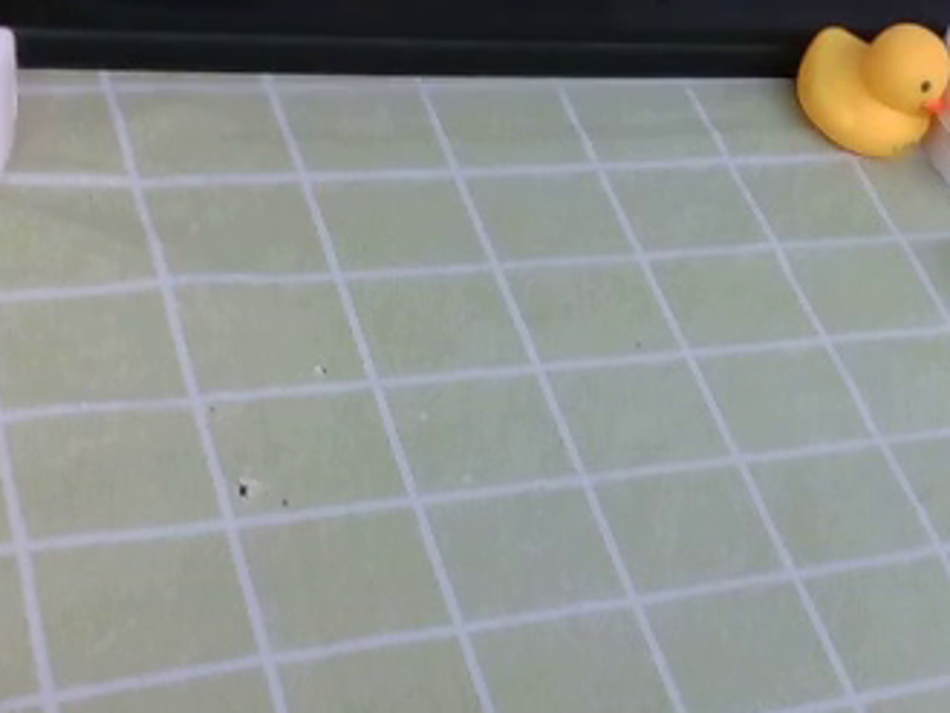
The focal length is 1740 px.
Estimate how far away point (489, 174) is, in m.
0.54
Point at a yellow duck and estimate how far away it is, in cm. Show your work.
Pixel: (870, 99)
Opposite edges: (798, 90), (945, 90)
Apparent span = 945 − 798 = 147 px
Actual span ≈ 5.0 cm
Depth = focal length × actual span ÷ apparent span = 1740 × 5.0 ÷ 147 = 59.2 cm
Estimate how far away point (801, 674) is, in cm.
44.9
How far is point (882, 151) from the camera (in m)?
0.60
